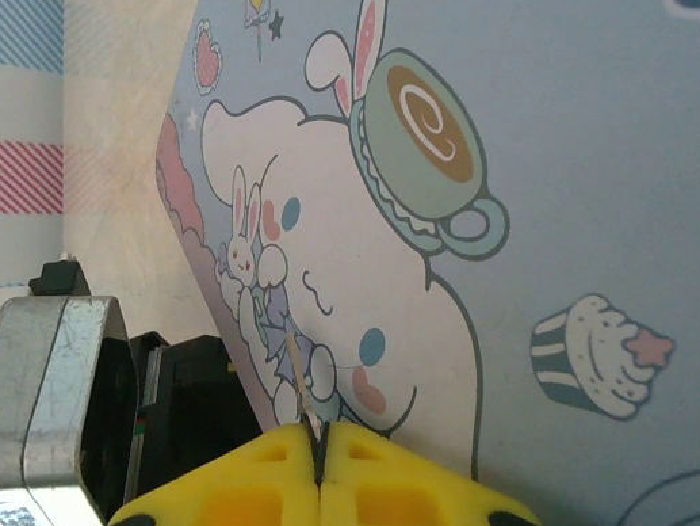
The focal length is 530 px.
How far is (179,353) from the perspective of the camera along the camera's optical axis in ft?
0.556

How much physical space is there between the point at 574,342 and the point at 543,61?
36mm

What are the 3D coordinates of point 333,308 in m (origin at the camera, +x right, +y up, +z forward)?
(-0.003, -0.009, 0.107)

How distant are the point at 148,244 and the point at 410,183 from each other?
1.107 feet

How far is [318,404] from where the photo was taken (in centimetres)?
11.5

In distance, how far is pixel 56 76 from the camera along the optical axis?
24.33 inches

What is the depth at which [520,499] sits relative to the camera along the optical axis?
0.075 meters

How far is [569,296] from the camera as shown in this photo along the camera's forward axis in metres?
0.068

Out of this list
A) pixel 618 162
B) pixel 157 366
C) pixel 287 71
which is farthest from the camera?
pixel 157 366

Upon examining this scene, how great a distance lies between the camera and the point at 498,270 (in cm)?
7.6

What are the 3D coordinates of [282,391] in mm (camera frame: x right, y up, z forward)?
(-16, -31, 128)

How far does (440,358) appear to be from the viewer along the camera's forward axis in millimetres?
85

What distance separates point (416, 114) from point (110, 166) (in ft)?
1.405

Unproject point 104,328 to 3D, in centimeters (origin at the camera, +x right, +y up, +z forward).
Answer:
(-5.0, -1.3, 10.5)

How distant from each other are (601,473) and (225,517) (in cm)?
4.8

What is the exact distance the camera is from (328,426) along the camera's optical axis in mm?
88

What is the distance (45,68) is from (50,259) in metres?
0.234

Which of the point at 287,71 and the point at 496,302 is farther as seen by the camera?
the point at 287,71

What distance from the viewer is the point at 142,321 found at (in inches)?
15.81

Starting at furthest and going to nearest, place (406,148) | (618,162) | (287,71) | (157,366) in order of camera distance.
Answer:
(157,366), (287,71), (406,148), (618,162)

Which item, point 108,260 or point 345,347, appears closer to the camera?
point 345,347

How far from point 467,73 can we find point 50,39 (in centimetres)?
69.3

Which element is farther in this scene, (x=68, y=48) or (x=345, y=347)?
(x=68, y=48)
